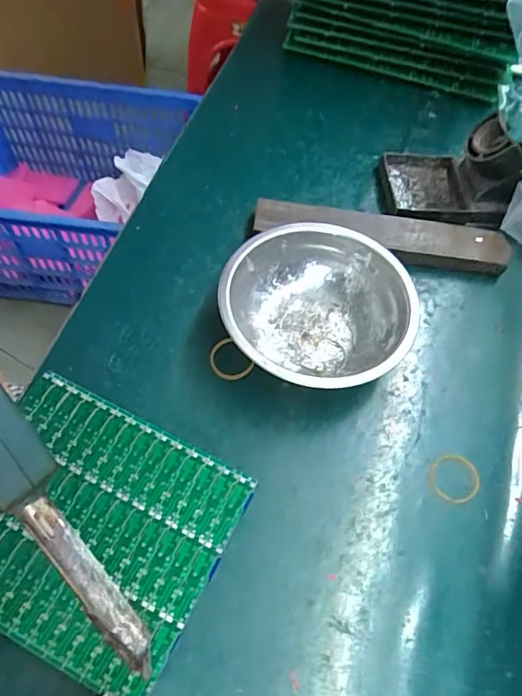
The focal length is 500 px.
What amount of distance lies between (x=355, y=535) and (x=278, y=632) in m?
0.068

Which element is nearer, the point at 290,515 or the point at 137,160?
the point at 290,515

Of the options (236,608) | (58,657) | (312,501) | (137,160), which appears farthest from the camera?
(137,160)

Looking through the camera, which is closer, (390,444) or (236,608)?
(236,608)

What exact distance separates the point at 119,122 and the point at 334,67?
2.442 feet

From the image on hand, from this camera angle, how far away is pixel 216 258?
1.253ft

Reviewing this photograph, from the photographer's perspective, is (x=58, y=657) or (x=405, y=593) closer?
(x=58, y=657)

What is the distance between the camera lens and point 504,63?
1.590 ft

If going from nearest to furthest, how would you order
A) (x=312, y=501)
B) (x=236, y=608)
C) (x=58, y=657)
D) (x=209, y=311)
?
(x=58, y=657) < (x=236, y=608) < (x=312, y=501) < (x=209, y=311)

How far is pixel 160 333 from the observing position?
0.351 meters

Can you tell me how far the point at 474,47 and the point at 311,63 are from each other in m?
0.158

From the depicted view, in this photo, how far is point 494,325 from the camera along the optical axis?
1.227 ft

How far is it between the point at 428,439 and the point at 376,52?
0.391 m

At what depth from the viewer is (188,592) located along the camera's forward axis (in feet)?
0.859

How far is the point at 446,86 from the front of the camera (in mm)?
502

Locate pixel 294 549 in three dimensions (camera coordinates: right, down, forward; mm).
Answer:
(19, 117, 290)

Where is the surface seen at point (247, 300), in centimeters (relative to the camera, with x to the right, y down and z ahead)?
(-1.0, -3.3, 35.3)

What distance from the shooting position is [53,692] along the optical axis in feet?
0.816

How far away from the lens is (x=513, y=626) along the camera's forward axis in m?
0.278

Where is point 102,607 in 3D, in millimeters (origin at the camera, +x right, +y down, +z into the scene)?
(-66, 108, 206)

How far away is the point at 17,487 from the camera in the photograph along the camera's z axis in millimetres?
189

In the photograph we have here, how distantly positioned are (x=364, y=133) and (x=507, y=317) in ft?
0.701

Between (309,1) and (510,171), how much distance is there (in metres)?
0.257
